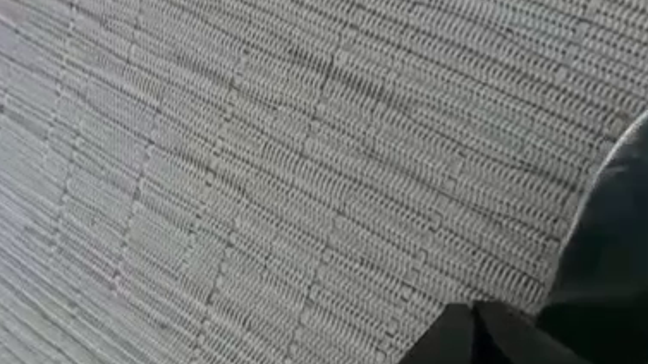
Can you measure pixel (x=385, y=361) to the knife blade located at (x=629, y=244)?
5.4 cm
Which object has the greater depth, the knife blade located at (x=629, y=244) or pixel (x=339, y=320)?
Pixel (x=339, y=320)
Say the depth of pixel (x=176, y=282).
14.3 cm
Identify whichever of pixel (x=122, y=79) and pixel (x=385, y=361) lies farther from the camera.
Pixel (x=122, y=79)
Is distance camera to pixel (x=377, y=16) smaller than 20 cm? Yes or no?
Yes
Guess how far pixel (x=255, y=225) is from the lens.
13.0 cm
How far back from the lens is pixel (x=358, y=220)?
11.6 cm
